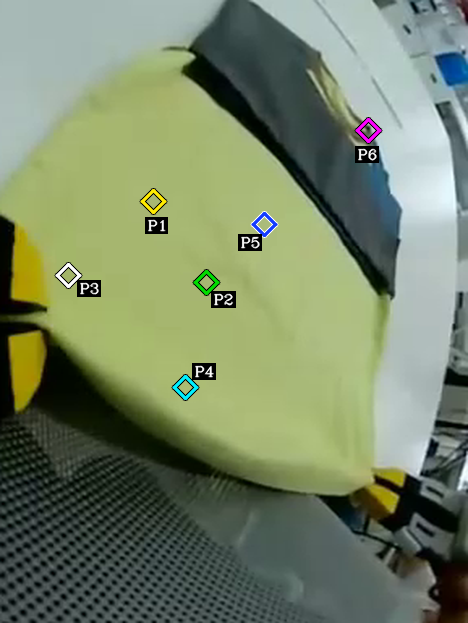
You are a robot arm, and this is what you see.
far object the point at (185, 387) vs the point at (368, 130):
point at (368, 130)
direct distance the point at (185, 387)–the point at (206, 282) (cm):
6
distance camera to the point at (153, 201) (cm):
17
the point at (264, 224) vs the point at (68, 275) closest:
point at (68, 275)
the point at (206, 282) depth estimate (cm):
19
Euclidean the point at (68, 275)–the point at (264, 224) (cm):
14
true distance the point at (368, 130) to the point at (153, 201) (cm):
35
